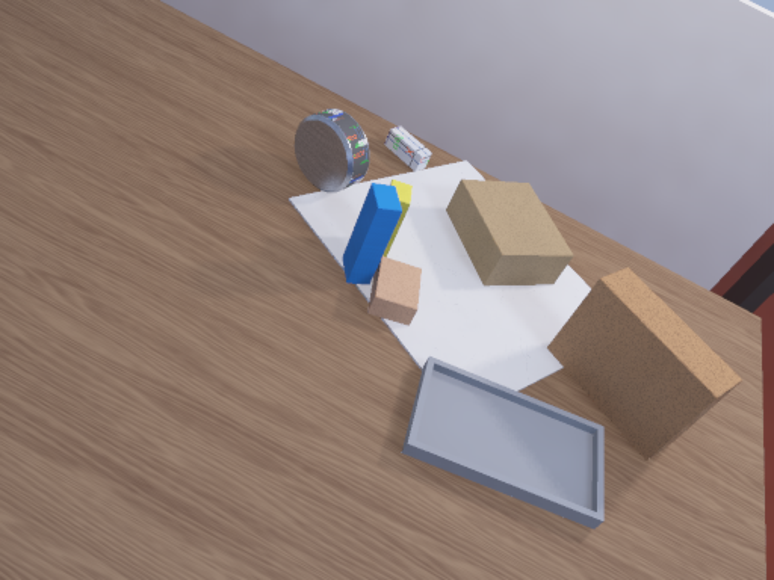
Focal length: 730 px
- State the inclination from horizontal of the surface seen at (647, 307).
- about 0 deg
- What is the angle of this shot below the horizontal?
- about 43 deg
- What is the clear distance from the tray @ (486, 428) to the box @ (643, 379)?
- about 2.9 centimeters
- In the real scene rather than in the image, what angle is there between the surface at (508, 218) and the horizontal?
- about 0 deg
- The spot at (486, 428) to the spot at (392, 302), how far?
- about 14.4 centimeters
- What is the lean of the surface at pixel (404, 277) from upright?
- about 90 deg
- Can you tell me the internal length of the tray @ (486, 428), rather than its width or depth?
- about 16.4 centimeters
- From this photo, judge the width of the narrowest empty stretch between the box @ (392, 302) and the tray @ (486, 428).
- about 4.6 centimeters
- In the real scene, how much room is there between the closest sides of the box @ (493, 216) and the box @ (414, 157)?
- about 6.9 centimeters
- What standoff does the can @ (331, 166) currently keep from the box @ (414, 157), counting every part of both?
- about 10.6 centimeters
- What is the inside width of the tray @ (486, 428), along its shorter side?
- about 8.8 centimeters
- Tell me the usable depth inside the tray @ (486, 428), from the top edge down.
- about 0.9 centimeters
